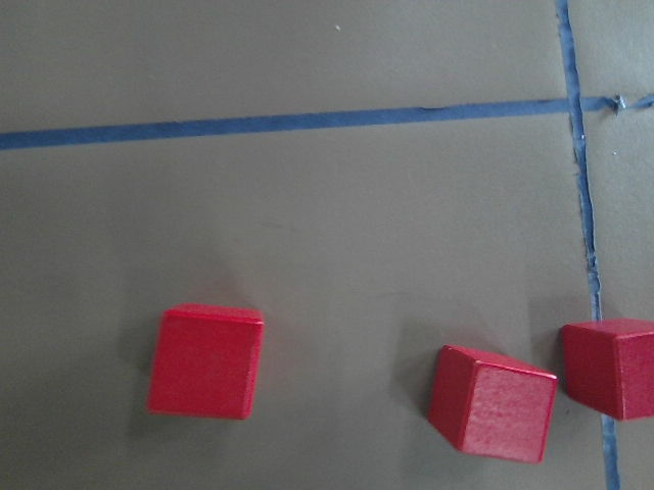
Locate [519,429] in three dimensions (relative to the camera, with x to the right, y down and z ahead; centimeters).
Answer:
(10.5, 9.9, 25.9)

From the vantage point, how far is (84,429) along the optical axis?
0.894ft

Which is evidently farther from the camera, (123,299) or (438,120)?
(438,120)

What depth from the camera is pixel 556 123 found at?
0.32 metres

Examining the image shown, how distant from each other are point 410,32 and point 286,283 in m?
0.18

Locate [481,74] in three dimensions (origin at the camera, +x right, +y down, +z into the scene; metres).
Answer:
(0.103, -0.116, 0.318)

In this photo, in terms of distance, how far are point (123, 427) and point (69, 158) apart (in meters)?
0.16

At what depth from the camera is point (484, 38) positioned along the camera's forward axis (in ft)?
1.05

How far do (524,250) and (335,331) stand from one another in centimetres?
13.7

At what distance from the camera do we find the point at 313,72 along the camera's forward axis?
0.988 ft

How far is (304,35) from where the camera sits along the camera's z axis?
0.30 meters

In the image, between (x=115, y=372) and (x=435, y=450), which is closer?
(x=115, y=372)

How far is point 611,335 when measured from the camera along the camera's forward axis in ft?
0.90

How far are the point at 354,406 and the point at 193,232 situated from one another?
5.75 inches

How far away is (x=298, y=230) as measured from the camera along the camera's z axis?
0.970 ft

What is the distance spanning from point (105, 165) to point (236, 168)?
76 millimetres

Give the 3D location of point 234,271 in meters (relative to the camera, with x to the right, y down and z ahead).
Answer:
(-0.057, 0.014, 0.289)

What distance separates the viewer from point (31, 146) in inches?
10.81

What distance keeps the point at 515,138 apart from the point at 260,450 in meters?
0.26

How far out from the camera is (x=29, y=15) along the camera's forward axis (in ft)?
0.91
